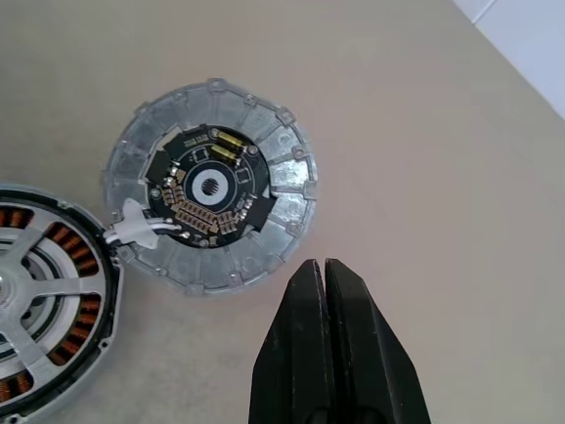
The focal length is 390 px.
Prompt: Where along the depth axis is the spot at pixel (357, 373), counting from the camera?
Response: Close to 64mm.

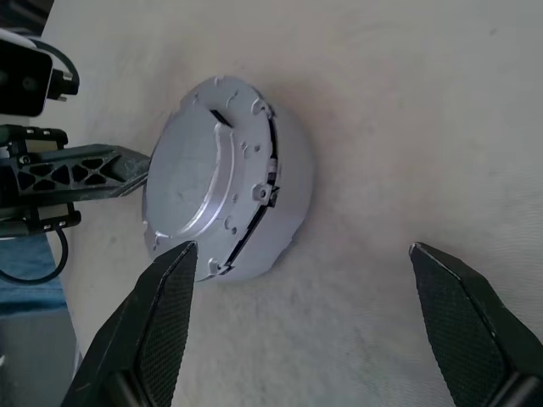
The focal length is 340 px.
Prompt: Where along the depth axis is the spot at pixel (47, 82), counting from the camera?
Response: Close to 187mm.

